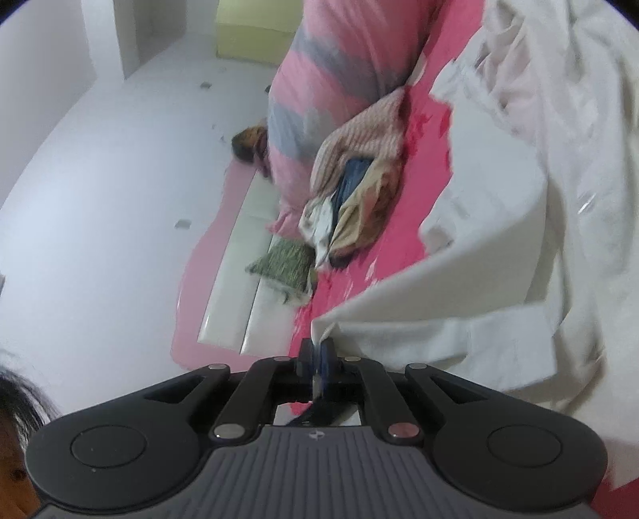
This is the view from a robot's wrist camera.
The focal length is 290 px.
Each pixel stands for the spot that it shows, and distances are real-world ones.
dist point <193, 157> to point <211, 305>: 914 millimetres.
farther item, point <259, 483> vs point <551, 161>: Point <551, 161>.
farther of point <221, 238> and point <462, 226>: Point <221, 238>.
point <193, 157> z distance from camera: 1537 millimetres.
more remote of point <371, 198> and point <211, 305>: Point <211, 305>.
